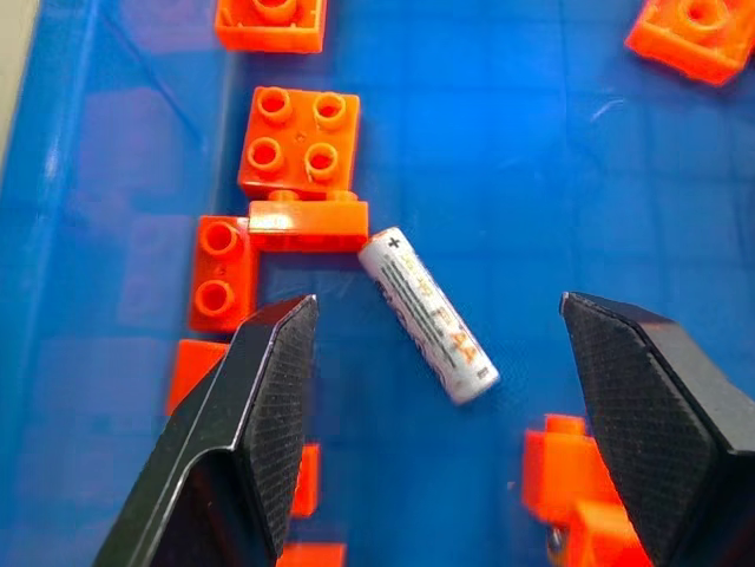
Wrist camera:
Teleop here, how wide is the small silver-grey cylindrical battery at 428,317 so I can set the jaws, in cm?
1.4 cm.
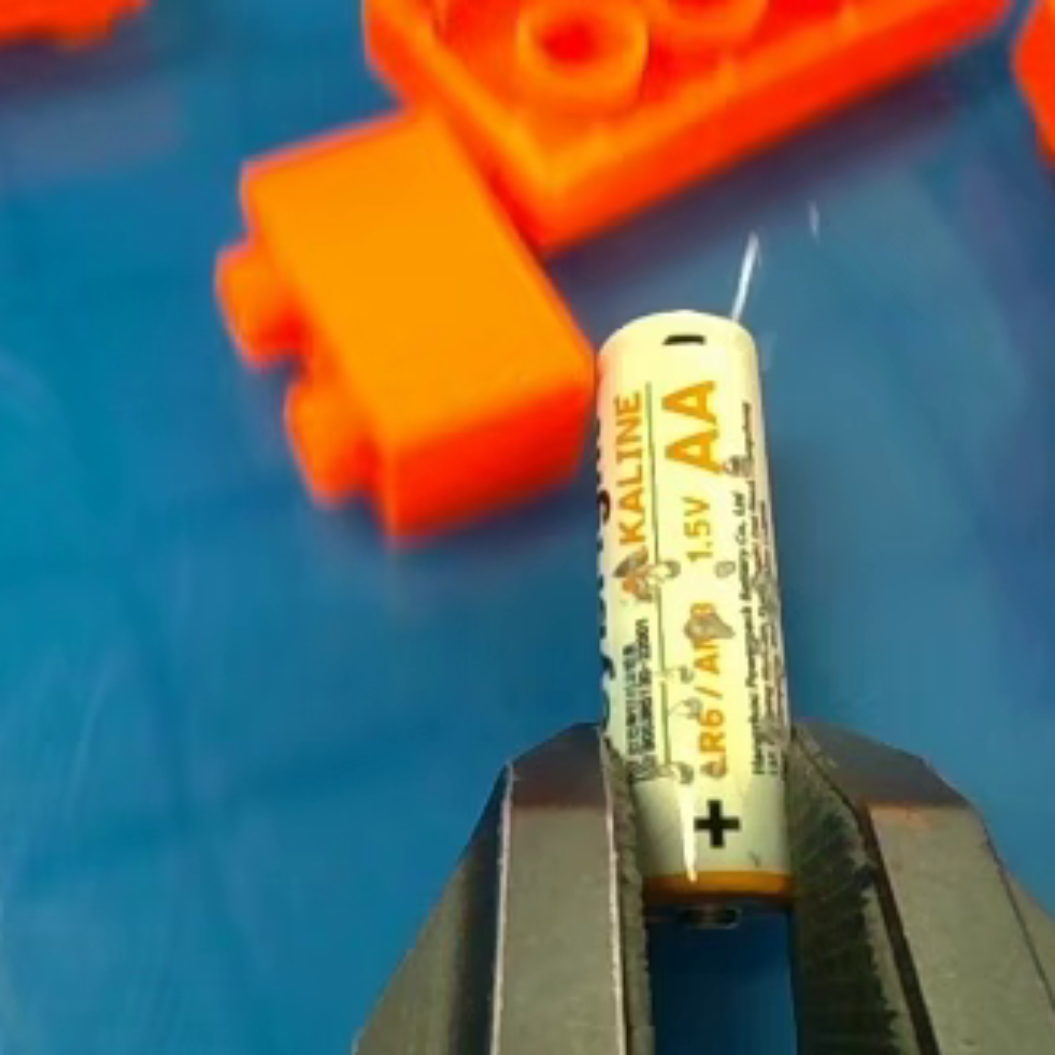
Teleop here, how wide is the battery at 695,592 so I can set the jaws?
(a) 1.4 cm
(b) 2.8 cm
(a)
